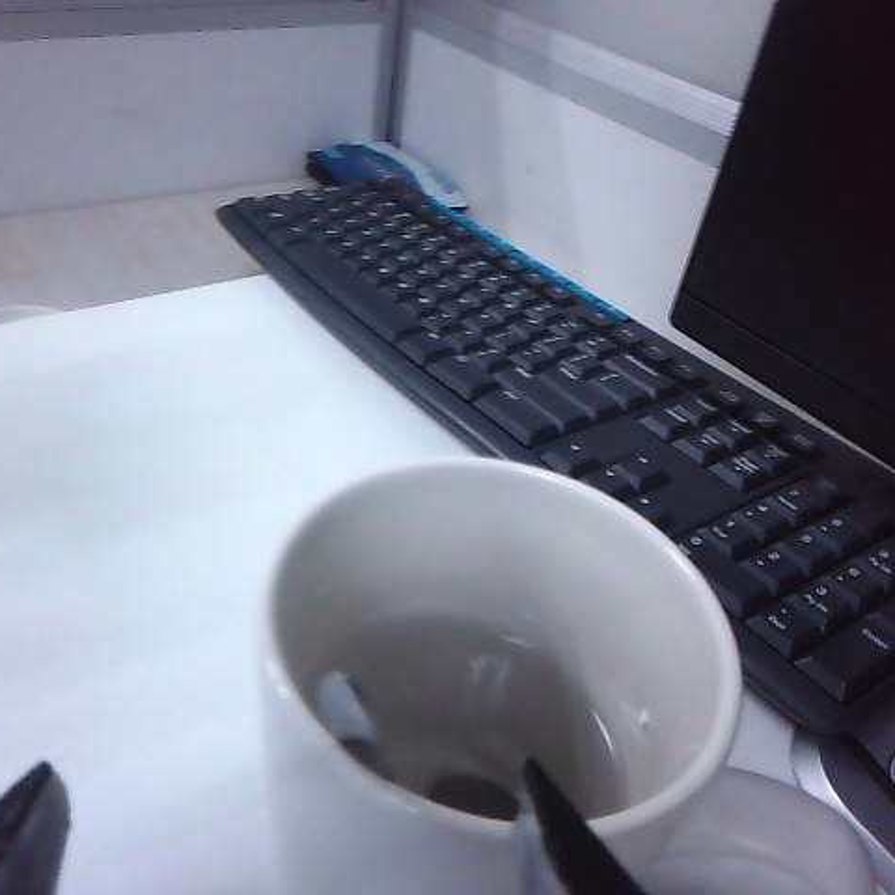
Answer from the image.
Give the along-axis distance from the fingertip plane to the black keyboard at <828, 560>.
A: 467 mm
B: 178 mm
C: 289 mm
B
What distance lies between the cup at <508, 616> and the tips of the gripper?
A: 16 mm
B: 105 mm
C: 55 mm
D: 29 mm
B
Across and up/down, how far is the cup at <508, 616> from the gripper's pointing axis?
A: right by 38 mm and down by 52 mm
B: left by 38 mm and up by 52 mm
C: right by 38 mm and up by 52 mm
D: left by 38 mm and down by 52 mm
A
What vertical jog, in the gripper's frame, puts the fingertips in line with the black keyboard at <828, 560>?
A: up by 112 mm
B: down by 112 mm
B
